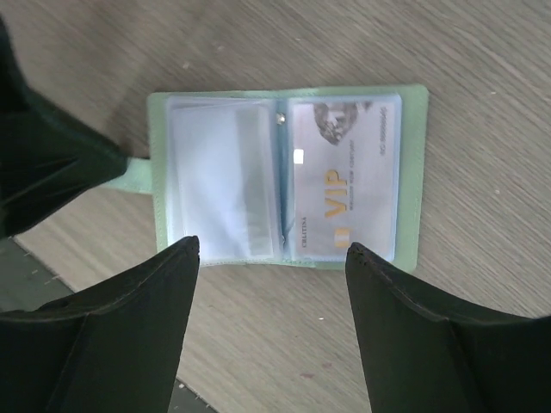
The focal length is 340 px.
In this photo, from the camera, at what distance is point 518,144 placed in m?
0.18

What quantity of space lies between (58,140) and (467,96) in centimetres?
20.6

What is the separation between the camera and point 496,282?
0.635 feet

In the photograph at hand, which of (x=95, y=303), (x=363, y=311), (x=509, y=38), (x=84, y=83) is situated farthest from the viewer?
(x=84, y=83)

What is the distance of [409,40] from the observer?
178mm

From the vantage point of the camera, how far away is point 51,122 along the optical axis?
0.14 m

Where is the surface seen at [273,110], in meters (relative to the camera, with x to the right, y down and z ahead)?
(-0.002, -0.054, 0.191)

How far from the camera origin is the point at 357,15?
179 mm

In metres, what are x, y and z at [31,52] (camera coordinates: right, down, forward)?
(-0.155, -0.097, 0.210)

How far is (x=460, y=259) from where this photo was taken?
0.19m

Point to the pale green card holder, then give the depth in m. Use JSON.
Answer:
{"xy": [414, 175], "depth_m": 0.190}

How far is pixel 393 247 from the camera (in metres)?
0.20

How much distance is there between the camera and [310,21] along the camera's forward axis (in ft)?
0.60

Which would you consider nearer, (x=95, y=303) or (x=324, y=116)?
(x=95, y=303)

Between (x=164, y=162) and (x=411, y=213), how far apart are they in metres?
0.15

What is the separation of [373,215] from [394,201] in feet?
0.05

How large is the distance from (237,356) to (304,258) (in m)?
0.09

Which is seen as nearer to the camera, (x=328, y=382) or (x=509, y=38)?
(x=509, y=38)

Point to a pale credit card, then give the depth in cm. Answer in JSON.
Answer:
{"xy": [344, 181], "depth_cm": 19.3}
